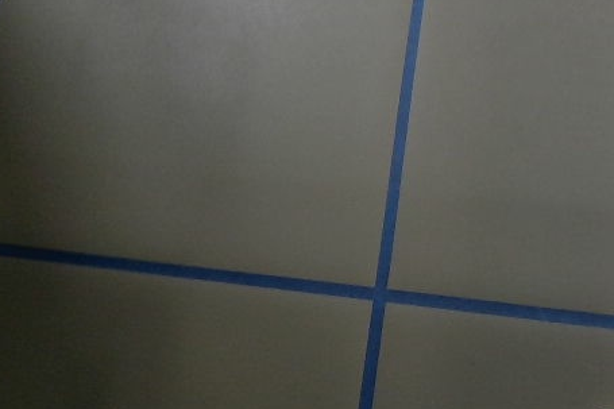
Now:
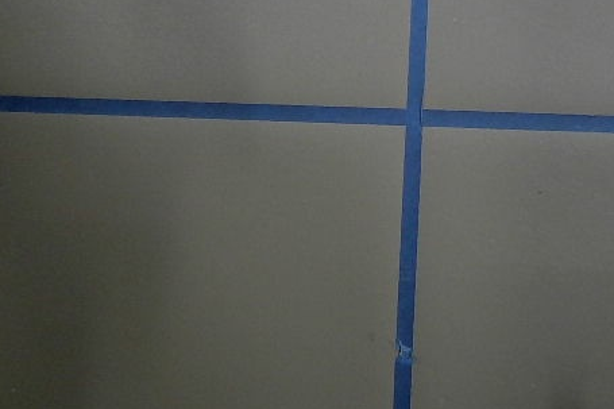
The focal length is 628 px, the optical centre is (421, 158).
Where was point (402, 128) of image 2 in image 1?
[370, 302]
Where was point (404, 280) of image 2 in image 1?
out of view
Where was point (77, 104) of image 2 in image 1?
[126, 263]
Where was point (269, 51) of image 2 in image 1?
[276, 235]
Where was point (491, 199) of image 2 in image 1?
[434, 366]
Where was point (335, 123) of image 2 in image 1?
[319, 294]
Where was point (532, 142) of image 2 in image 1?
[469, 322]
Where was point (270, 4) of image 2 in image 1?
[281, 199]
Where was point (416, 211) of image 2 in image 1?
[374, 371]
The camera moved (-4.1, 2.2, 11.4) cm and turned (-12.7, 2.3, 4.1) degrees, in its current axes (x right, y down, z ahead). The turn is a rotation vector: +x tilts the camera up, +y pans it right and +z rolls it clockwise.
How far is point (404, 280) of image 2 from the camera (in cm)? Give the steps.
Same point in image 1: out of view, so can't triangulate
Estimated depth ≈ 35.4 cm
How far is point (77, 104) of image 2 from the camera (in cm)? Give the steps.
Same point in image 1: (126, 263)
Lens distortion: small
Corrected for the turn = (126, 263) rotated by (12.7, -2.3, -4.1) degrees = (103, 145)
Parallax in y = 145 - 104 = 41 px
Pixels from centre = 145 - 158 = -13 px
Depth = (focal length × move down - pixels from centre × move ahead) / parallax = (628 × 2.2 - (-13) × 11.4) / 41 = (1381.6 - (-148.2)) / 41 = 1529.8 / 41 = 37.3 cm
